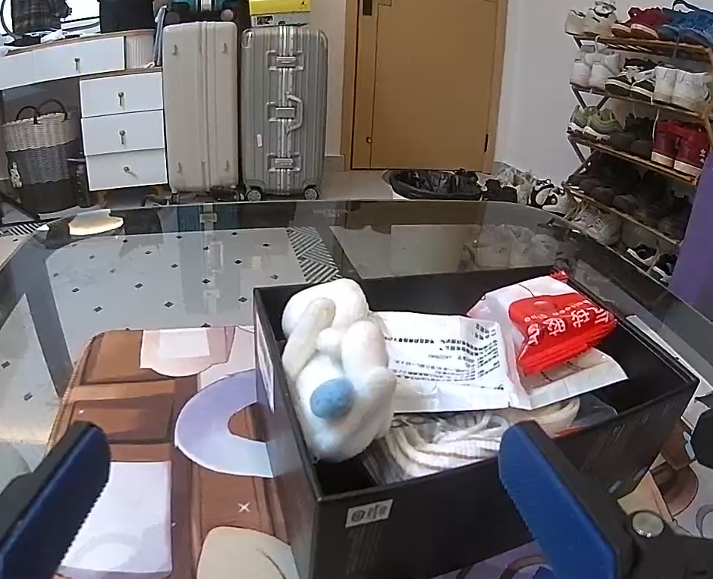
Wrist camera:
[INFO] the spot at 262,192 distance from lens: 189.3 centimeters.
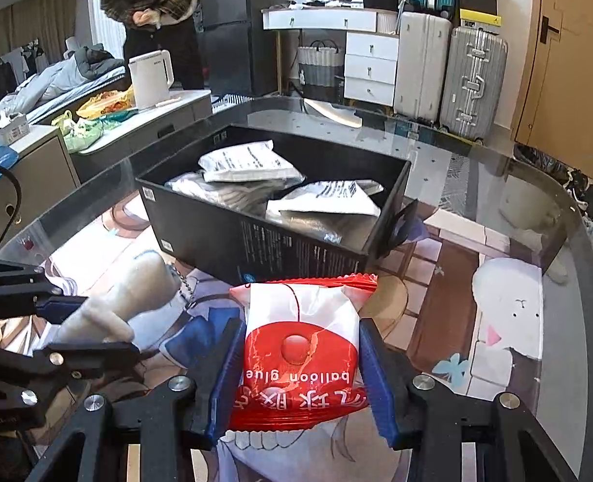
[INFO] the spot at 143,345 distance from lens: 17.7 centimeters.
